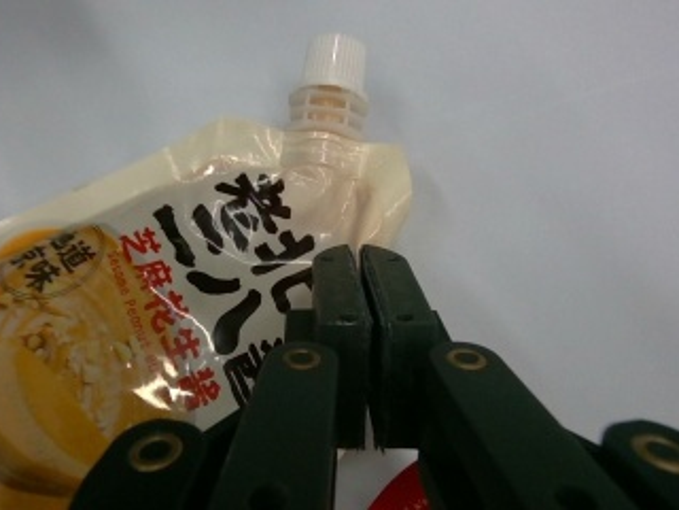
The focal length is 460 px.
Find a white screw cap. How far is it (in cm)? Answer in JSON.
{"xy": [336, 52], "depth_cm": 12.5}
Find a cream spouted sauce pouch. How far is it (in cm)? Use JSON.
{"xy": [83, 324], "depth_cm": 10.2}
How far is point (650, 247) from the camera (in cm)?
13.0
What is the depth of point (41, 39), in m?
0.155
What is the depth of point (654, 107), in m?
0.147
